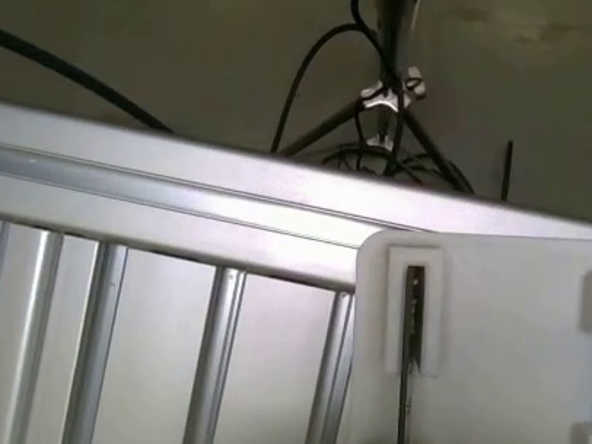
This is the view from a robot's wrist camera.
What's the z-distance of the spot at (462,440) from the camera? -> 16.8 centimetres
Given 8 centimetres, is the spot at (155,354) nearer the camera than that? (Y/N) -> N
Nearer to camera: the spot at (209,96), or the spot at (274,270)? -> the spot at (274,270)
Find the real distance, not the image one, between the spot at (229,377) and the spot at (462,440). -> 7.7 centimetres
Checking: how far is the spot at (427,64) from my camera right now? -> 103.9 centimetres
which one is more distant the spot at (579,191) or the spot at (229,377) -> the spot at (579,191)
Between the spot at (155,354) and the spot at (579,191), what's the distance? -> 96.8 centimetres
